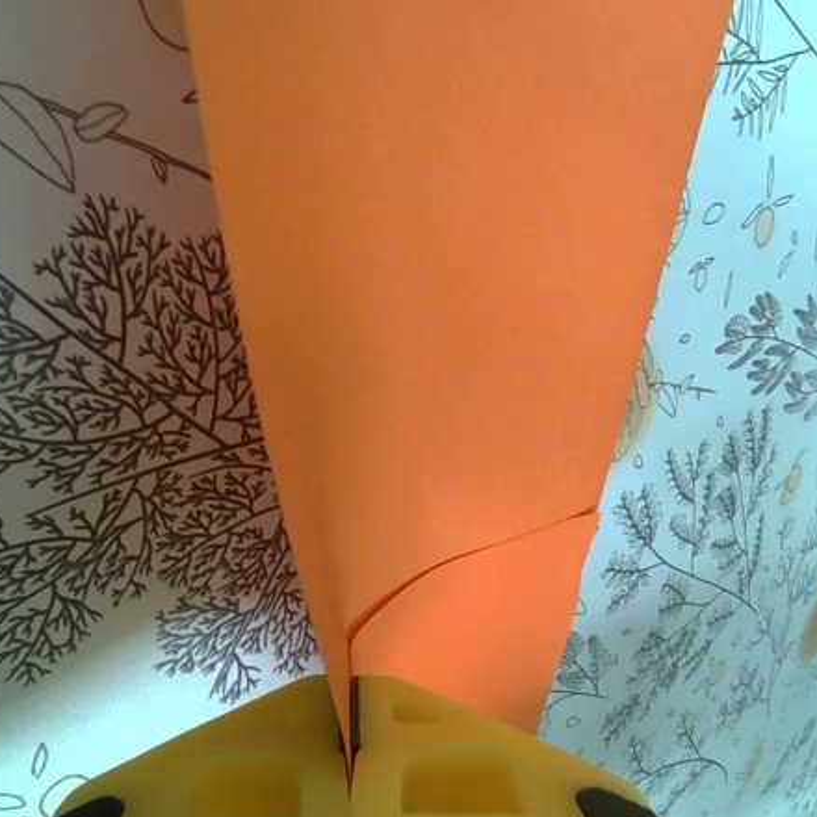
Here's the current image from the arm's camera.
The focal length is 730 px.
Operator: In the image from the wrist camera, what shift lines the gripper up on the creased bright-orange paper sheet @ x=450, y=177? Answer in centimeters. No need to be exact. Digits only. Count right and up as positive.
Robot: [1, 6]
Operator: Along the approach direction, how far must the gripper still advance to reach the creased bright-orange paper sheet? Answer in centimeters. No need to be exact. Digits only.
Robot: 4
